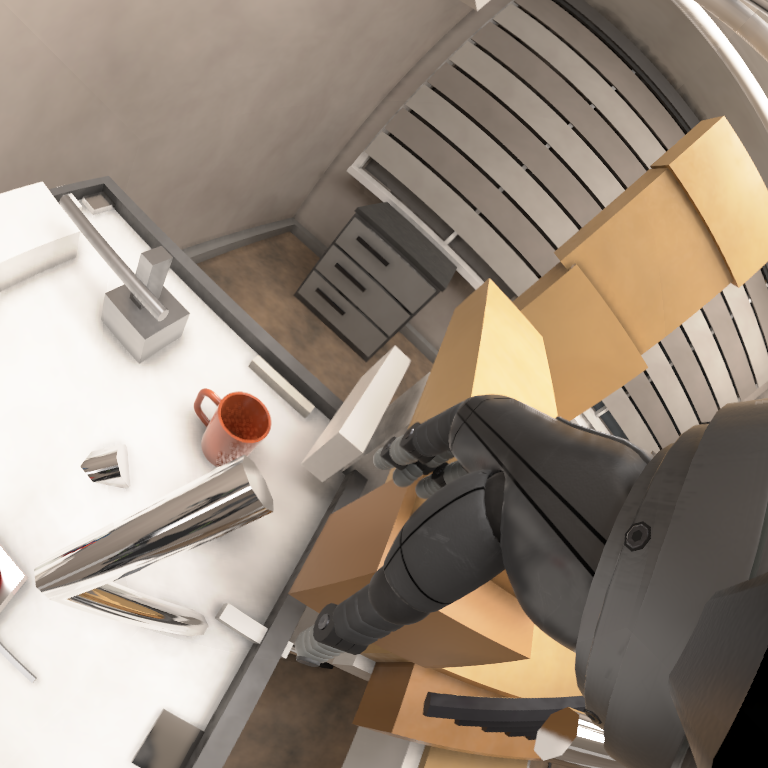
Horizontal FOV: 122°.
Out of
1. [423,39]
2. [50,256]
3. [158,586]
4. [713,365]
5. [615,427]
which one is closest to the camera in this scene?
[158,586]

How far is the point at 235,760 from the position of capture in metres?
0.650

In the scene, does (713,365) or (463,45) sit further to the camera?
(713,365)

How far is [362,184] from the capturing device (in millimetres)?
2469

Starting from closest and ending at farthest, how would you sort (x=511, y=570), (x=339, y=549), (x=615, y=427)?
(x=511, y=570), (x=339, y=549), (x=615, y=427)

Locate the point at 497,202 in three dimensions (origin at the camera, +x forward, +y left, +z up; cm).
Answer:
(218.2, -78.1, 124.9)

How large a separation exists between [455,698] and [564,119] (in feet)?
9.303

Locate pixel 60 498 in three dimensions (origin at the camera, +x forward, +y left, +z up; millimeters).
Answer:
(296, 391, -139)

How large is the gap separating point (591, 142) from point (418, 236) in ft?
4.625

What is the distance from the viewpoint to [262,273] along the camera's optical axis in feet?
7.280

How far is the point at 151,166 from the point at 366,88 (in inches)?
59.42

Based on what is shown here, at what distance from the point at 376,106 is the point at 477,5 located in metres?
1.625

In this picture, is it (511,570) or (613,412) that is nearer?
(511,570)

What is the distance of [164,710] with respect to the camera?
228 millimetres

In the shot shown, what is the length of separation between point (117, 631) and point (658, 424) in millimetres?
3608

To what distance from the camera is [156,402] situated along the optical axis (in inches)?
18.14

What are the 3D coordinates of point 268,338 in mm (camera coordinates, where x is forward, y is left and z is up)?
(648, 216, 85)

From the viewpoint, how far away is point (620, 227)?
29.51 inches

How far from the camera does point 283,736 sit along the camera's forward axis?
2.647ft

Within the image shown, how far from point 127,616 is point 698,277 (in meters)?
1.330

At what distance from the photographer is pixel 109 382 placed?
420 mm

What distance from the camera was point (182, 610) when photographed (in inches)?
11.82

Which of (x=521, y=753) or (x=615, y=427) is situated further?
(x=615, y=427)
